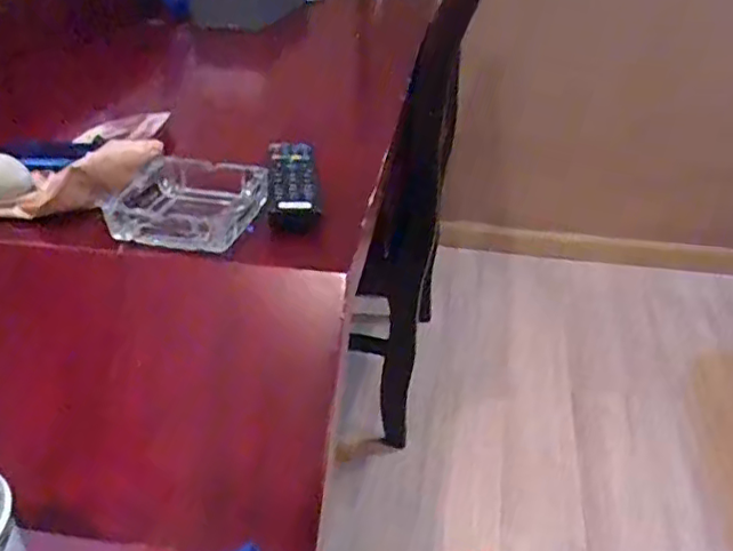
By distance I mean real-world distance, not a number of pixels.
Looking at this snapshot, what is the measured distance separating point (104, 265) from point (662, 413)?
4.387ft

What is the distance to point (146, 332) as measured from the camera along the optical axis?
1.728 feet

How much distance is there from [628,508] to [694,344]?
0.494 m

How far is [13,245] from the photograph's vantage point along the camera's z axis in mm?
529

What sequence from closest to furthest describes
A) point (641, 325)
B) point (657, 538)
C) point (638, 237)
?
1. point (657, 538)
2. point (641, 325)
3. point (638, 237)

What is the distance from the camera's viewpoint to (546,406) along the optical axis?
139.2 centimetres

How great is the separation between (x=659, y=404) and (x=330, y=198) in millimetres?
869

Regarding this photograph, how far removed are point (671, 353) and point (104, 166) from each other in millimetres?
1454

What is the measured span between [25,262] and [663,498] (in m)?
1.322

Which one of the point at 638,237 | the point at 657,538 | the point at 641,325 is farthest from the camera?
the point at 638,237

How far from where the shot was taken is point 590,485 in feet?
4.488

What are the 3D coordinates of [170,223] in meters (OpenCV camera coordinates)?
(-0.149, -0.039, 0.505)

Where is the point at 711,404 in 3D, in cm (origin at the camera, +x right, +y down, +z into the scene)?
(79.0, 29.4, 151.8)

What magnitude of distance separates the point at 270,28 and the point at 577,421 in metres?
0.994

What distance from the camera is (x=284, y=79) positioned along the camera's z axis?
1145mm

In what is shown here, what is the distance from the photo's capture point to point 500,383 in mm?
1357

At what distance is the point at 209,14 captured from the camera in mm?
1042

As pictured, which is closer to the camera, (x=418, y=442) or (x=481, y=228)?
(x=418, y=442)

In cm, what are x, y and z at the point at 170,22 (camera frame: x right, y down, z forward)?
(-31.3, -40.5, 106.3)

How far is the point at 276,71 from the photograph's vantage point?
113.0 cm

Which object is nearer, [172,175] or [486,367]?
[172,175]

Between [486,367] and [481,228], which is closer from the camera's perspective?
[486,367]

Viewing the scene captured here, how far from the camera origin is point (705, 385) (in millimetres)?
1545
